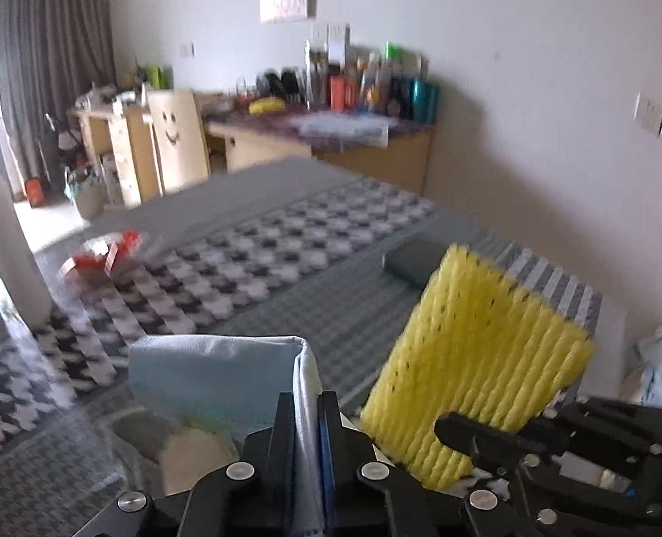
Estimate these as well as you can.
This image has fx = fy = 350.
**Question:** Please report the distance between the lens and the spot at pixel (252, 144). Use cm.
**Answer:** 80.0 centimeters

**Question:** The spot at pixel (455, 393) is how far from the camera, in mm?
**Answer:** 124 millimeters

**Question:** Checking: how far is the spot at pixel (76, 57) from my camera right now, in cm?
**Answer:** 220.2 centimeters

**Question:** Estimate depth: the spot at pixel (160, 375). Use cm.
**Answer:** 12.0 centimeters

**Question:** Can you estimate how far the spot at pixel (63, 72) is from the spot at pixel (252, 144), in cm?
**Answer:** 309.2 centimeters

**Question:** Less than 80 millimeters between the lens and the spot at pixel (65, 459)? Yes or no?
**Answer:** No

